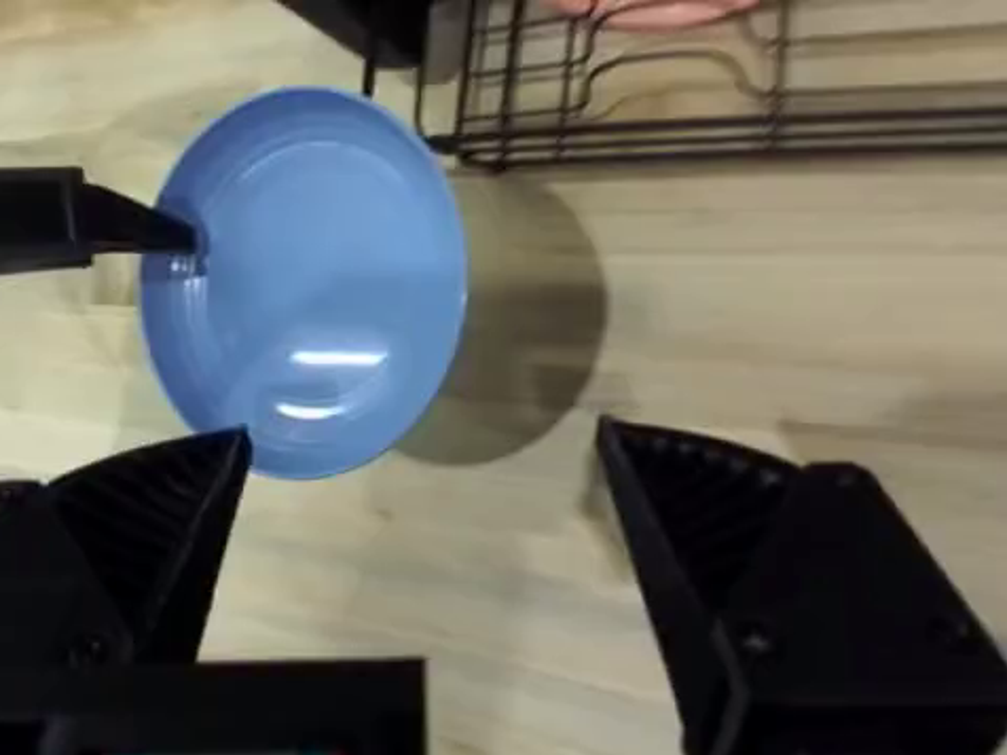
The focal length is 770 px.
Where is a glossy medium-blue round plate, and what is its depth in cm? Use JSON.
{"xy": [303, 324], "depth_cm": 36.8}
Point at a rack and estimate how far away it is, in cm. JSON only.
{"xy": [811, 77], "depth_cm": 39.6}
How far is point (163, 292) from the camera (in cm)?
38.1
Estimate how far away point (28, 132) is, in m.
0.65
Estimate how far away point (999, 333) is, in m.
0.35
